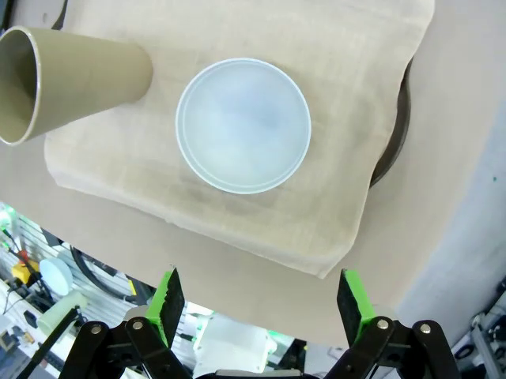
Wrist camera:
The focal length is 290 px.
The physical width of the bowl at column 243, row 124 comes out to 11.5 centimeters.
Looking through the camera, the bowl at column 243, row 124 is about 27.0 centimeters away.
